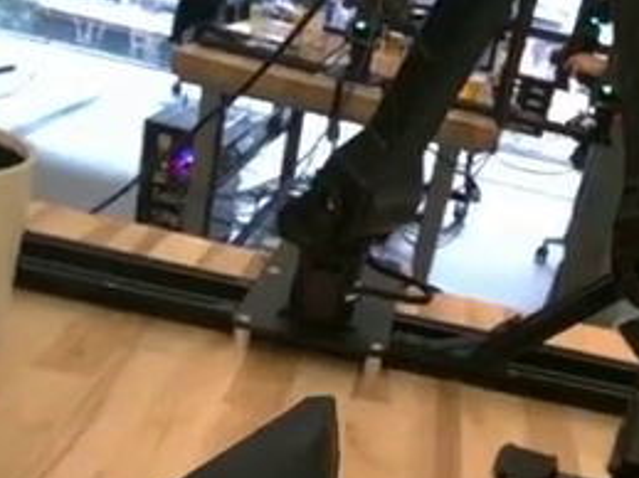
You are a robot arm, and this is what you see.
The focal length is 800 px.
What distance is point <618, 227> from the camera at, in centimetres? 45.6 cm.
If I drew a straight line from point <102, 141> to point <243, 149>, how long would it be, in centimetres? 141.2 cm.
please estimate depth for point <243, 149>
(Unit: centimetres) 252.1 cm.
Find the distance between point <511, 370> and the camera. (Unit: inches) 25.9 in.
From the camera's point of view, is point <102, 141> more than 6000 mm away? No.
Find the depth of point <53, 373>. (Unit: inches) 22.8 in.
